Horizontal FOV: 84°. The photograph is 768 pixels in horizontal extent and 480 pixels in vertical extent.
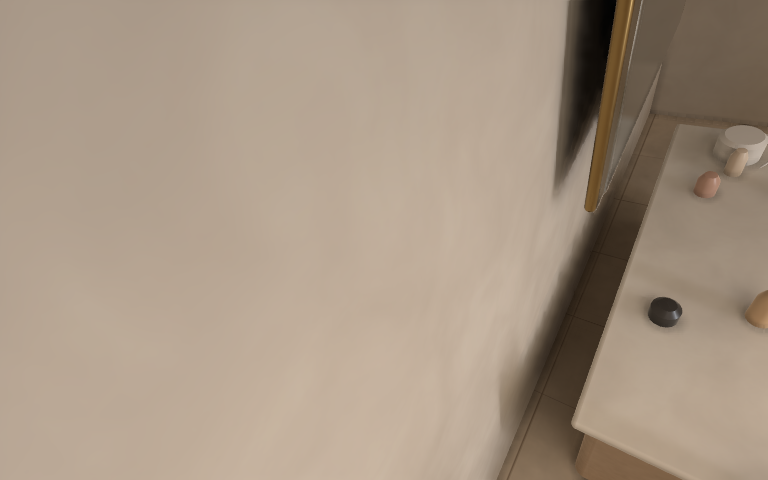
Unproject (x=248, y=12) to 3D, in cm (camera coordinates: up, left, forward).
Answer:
(18.9, 11.3, 35.8)

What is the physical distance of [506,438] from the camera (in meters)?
2.25

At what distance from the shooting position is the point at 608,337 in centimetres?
191.5

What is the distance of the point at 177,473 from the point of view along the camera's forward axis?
0.43 meters

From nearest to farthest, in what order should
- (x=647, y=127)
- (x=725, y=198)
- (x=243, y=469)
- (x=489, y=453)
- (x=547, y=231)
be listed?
(x=243, y=469) < (x=547, y=231) < (x=489, y=453) < (x=725, y=198) < (x=647, y=127)

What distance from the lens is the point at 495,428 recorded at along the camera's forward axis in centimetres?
189.5

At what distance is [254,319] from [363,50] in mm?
324

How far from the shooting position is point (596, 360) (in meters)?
1.86

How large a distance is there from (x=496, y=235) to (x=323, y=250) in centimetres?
68.6

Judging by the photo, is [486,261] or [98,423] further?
[486,261]

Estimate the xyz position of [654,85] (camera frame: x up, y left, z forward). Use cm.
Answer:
(134.1, -234.8, 373.9)

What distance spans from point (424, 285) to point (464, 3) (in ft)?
1.56

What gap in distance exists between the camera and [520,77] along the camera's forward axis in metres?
0.94

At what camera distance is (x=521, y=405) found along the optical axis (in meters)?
2.38

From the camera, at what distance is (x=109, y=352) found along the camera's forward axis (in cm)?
34.0

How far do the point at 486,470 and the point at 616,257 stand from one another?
1.91 metres

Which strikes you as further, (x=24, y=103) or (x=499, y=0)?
(x=499, y=0)

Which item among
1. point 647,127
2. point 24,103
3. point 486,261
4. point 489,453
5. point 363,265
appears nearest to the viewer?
point 24,103

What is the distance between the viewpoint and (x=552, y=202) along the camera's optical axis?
1571 mm

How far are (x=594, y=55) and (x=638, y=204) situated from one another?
236.4 cm

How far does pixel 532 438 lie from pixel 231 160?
260.3 centimetres

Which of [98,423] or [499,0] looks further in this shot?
[499,0]

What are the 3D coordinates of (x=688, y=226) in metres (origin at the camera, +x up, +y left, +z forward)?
(0.069, -1.559, 2.206)
